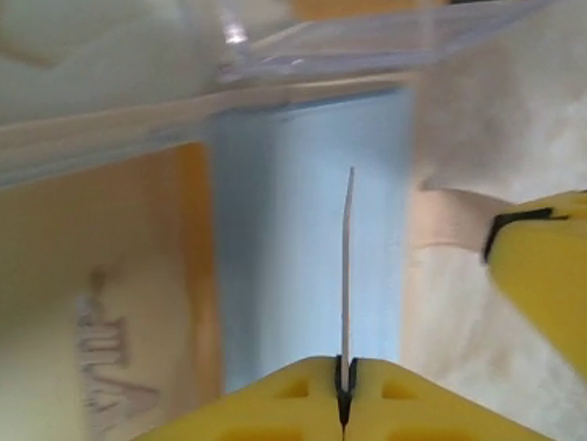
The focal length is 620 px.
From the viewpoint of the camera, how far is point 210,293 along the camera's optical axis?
0.15 m

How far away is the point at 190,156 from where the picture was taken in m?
0.13

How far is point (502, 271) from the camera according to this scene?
5.65 inches

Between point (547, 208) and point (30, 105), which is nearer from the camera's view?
point (30, 105)

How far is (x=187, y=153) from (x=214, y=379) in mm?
57

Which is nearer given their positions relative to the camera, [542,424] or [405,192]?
[405,192]

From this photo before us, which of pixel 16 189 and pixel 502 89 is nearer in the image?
pixel 16 189

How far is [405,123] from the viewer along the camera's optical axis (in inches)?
7.54

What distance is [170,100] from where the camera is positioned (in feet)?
0.42

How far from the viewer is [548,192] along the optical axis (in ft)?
0.97

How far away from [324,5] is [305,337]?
0.09 m

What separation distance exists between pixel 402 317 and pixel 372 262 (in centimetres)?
3.2

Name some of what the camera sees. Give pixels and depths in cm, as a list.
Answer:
- orange card [39,320]: 11.8 cm

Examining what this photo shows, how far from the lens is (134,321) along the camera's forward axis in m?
0.13

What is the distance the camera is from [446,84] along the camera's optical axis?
0.671 feet

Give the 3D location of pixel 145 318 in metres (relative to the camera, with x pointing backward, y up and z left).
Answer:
(-0.135, -0.021, 0.031)

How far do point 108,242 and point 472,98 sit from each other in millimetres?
149

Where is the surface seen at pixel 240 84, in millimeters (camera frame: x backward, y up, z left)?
(-139, 31, 12)
